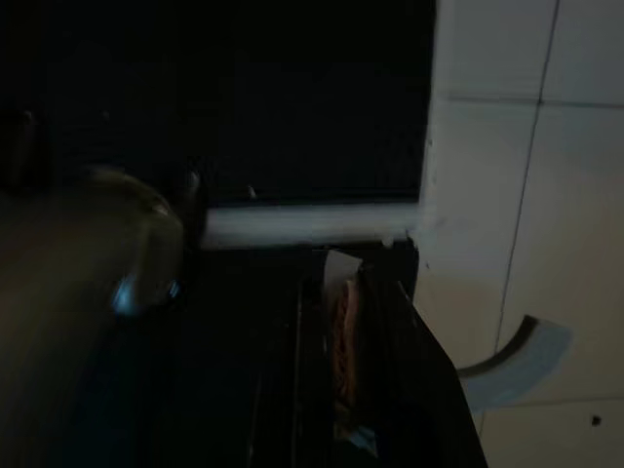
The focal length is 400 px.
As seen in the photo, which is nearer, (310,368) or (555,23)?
(310,368)

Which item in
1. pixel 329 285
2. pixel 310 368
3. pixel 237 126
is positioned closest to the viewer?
pixel 310 368

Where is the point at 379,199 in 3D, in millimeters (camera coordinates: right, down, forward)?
(96, -42, 552)

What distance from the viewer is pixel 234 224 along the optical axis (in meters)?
0.513

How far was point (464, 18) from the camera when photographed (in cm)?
54.5

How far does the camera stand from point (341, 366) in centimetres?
8.0

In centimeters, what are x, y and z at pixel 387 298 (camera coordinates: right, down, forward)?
(1.6, 1.5, 8.4)

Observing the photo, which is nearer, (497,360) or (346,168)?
(497,360)

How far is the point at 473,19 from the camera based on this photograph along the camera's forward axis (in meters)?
0.548

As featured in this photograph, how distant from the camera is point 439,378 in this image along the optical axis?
0.229 ft

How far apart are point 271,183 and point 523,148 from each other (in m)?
0.384

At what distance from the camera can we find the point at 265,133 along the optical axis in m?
0.508

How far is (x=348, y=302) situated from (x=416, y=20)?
1.785 feet

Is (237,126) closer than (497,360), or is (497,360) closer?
(497,360)

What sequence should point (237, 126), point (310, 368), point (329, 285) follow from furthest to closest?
point (237, 126), point (329, 285), point (310, 368)

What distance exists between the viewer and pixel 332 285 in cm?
9.8

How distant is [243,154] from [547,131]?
459mm

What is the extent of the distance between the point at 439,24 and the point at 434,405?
58.4 cm

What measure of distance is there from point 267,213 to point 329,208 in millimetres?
84

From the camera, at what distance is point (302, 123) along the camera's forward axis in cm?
51.4

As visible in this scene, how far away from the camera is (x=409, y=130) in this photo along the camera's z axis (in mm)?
547

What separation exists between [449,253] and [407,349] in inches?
21.61

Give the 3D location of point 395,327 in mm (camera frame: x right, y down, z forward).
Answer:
(17, 19, 78)
